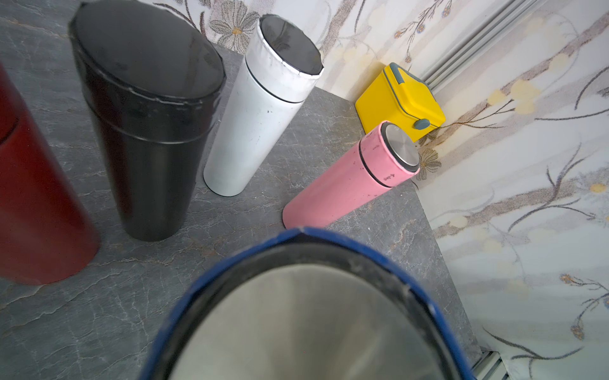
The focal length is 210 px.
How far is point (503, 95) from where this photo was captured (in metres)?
0.57

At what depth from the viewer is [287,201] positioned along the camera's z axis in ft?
1.25

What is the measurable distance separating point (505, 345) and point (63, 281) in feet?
2.83

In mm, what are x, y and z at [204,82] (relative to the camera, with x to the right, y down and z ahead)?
(-54, -51, 110)

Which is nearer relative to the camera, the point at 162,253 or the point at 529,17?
the point at 162,253

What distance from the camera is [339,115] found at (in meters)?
0.62

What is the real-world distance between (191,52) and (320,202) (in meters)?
0.20

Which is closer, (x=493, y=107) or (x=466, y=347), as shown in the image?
(x=466, y=347)

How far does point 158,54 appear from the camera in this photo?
0.10 m

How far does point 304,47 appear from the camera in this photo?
184 millimetres

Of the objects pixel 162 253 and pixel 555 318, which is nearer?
pixel 162 253

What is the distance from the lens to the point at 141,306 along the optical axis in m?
0.22

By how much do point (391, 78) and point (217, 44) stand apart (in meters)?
0.44

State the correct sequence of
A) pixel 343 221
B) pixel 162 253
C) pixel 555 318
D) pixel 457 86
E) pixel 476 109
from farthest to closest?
1. pixel 457 86
2. pixel 476 109
3. pixel 555 318
4. pixel 343 221
5. pixel 162 253

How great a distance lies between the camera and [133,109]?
0.10m

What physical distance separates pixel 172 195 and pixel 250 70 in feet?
0.38

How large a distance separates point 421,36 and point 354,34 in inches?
8.16

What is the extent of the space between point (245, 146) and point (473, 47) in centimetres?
76.4

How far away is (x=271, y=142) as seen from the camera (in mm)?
233

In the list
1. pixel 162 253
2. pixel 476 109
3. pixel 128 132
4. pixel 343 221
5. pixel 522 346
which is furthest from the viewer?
pixel 476 109

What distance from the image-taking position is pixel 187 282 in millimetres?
251

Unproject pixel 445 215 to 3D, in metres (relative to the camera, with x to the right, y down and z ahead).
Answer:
(0.432, 0.083, 0.675)

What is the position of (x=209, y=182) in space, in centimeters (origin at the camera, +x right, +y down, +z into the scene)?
(-14.1, -0.7, 30.1)
